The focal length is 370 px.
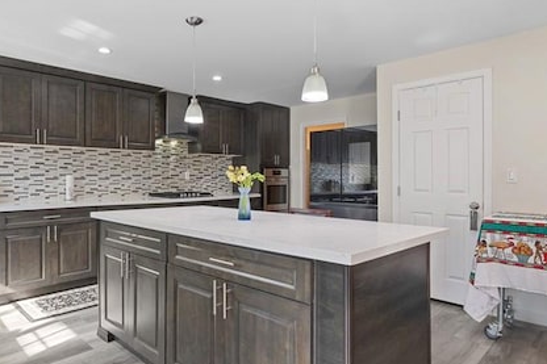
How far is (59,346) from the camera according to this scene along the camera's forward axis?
7.95ft

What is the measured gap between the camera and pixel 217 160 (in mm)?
5918

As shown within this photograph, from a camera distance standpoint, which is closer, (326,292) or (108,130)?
(326,292)

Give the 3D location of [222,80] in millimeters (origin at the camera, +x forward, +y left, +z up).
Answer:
(4479, 628, 1218)

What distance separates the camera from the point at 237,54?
3553 millimetres

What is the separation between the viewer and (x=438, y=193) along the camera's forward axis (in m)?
3.71

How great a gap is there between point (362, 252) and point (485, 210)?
2595 millimetres

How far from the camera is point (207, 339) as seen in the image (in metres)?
1.79

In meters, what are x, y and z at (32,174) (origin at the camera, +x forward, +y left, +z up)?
(3.78, 2.63, 0.09)

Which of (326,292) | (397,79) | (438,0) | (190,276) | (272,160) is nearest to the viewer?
(326,292)

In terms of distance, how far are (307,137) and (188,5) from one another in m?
3.81

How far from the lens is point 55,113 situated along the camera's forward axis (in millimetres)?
3659

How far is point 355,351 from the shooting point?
4.50 ft

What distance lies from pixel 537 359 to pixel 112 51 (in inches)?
160

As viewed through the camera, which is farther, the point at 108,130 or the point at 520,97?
the point at 108,130

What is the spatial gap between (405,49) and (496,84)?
2.62ft

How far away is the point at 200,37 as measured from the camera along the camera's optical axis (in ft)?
10.2

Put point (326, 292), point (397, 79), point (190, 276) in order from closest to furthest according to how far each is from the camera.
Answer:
1. point (326, 292)
2. point (190, 276)
3. point (397, 79)

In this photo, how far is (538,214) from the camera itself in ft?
10.5

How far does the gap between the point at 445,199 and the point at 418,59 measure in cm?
136

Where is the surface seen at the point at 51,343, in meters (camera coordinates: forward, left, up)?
(2.45, 1.58, -1.15)

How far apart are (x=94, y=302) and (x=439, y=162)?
137 inches

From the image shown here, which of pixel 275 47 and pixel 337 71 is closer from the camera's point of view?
pixel 275 47
